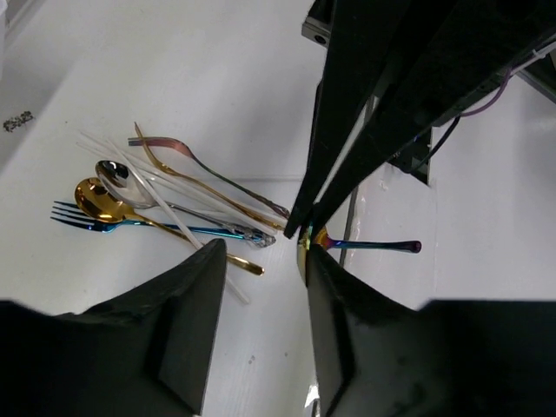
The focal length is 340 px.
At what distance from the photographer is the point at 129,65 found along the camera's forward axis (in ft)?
1.306

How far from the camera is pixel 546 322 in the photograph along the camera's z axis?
1.29 inches

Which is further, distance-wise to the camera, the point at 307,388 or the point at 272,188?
the point at 272,188

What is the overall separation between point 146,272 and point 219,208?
10.4 centimetres

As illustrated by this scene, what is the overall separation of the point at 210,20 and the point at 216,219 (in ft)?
0.927

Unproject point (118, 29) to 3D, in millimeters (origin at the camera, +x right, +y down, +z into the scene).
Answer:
(-192, -219, 406)

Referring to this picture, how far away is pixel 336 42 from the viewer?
9.7 cm

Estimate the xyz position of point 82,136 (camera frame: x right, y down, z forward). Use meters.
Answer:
(-0.206, -0.078, 0.355)

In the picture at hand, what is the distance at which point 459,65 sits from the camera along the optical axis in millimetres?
87

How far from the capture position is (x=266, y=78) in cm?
47.5

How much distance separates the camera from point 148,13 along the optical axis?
0.428 meters

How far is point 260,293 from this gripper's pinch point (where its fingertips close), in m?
0.249

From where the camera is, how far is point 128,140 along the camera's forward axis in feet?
1.225

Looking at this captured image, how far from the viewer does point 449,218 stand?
0.546m

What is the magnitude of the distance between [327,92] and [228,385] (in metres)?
0.327

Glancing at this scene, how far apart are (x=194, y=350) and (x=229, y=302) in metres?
0.286

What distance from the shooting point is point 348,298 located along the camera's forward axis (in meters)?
0.085

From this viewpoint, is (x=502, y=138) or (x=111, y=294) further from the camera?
(x=502, y=138)

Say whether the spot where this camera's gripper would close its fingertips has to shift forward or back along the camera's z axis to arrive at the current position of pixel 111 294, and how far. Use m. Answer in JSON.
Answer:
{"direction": "forward", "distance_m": 0.177}

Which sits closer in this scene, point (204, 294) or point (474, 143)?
point (204, 294)

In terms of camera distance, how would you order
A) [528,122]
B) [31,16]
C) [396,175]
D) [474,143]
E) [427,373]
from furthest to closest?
[528,122] > [474,143] > [396,175] > [31,16] > [427,373]

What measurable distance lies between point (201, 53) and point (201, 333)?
42.7 centimetres

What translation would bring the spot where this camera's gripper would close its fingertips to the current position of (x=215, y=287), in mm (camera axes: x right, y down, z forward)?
(-16, 11, -26)

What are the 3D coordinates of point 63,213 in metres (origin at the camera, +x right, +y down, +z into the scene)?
(-0.208, 0.002, 0.328)

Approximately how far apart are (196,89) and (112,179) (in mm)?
168

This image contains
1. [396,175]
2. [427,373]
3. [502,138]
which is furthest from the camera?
[502,138]

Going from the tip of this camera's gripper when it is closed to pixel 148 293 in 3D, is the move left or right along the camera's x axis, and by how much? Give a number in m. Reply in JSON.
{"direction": "left", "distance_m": 0.027}
